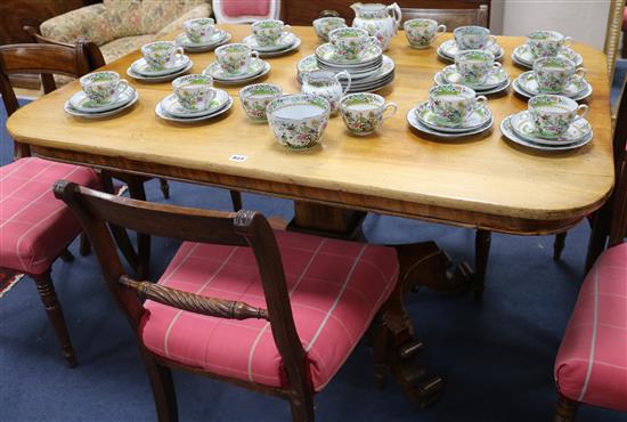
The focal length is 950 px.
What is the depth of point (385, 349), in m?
2.106
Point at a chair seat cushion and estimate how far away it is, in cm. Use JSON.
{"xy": [311, 287], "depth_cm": 184.1}
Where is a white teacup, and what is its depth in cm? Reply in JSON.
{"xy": [454, 103], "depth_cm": 182.0}
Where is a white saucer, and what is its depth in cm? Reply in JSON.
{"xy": [538, 146], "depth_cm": 176.1}
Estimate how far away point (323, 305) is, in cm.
179.8
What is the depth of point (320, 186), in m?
1.738
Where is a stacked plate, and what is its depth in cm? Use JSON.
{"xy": [532, 140], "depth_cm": 177.1}
